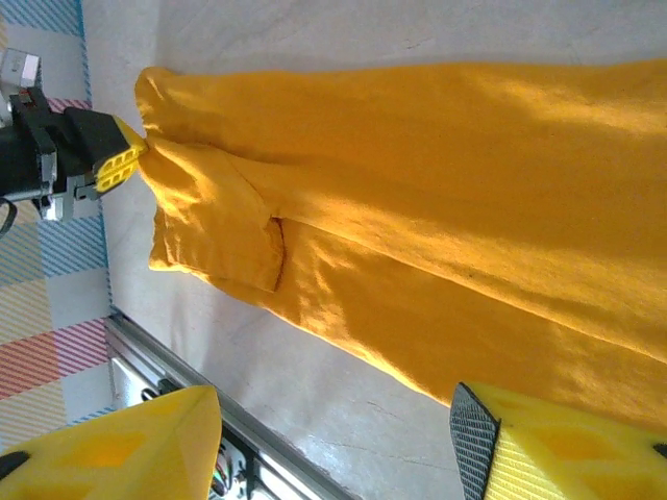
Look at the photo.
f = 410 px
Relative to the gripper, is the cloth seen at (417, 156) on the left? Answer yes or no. No
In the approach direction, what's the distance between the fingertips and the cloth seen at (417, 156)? Approx. 163 mm
